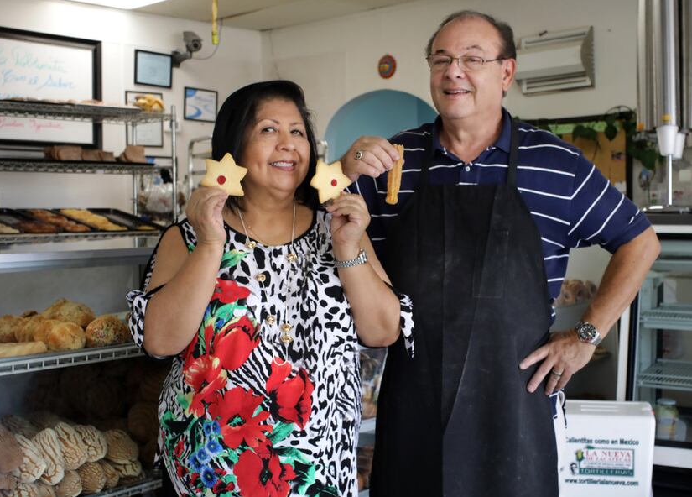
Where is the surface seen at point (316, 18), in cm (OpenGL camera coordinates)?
(-29, 228, -794)

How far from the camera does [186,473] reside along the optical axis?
1.67 m

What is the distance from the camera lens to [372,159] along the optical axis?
1833 mm

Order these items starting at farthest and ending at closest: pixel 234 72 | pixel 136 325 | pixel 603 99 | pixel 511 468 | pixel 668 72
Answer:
pixel 234 72 > pixel 603 99 > pixel 668 72 > pixel 511 468 > pixel 136 325

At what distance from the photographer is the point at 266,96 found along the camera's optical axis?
1.75 metres

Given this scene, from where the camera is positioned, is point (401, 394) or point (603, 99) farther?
point (603, 99)

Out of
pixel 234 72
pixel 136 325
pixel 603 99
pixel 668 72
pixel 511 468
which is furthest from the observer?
pixel 234 72

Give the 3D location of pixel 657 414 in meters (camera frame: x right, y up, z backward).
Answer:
(1.46, -0.78, -3.76)

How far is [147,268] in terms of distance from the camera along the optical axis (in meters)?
1.74

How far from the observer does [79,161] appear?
204 inches

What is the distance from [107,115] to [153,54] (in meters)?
2.56

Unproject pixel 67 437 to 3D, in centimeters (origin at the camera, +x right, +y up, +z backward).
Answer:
(-74, -50, -212)

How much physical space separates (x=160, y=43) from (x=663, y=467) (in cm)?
590

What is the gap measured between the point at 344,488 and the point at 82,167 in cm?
404

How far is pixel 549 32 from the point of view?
20.4 feet

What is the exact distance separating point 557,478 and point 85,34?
621 centimetres

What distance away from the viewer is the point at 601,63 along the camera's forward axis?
595 cm

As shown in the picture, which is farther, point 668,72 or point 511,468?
point 668,72

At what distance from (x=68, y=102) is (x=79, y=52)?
7.49ft

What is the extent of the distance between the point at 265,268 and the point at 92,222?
357cm

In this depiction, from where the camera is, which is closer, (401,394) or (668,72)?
(401,394)

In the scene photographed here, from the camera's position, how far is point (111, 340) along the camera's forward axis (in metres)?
2.18

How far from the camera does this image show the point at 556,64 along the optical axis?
604 centimetres
